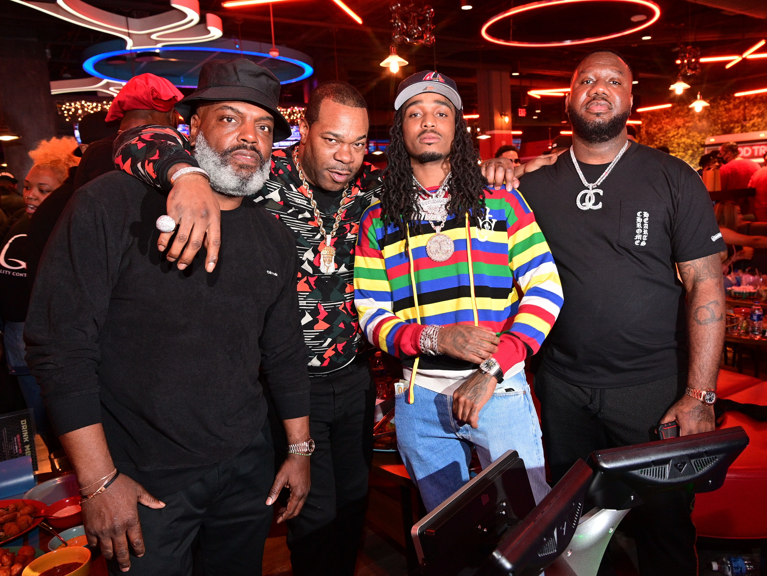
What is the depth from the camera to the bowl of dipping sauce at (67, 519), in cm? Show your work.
Opposite edges: (43, 520), (82, 520)
Actual size across the view ≈ 15.1 cm
Apparent size = 82 - 43 = 39 px
Focal length ≈ 520 px
Distance from the camera = focal length · actual size / apparent size = 520 · 15.1 / 39 = 201.3 cm
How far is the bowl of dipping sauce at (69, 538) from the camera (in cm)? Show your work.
Opposite edges: (48, 542), (85, 535)
Actual size across the view ≈ 13.4 cm
Apparent size = √((85 - 48)² + (542 - 535)²) = 38 px
Distance from the camera = focal length · actual size / apparent size = 520 · 13.4 / 38 = 183.4 cm
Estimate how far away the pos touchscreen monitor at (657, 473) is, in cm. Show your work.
Opposite edges: (588, 464), (748, 436)
Actual size across the view ≈ 30.6 cm
Apparent size = √((748 - 588)² + (464 - 436)²) = 162 px
Distance from the camera = focal length · actual size / apparent size = 520 · 30.6 / 162 = 98.2 cm
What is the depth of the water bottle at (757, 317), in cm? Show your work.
Opposite edges: (757, 301), (755, 338)
Actual size across the view ≈ 30.2 cm
Apparent size = √((757 - 755)² + (338 - 301)²) = 37 px
Distance from the camera = focal length · actual size / apparent size = 520 · 30.2 / 37 = 424.4 cm
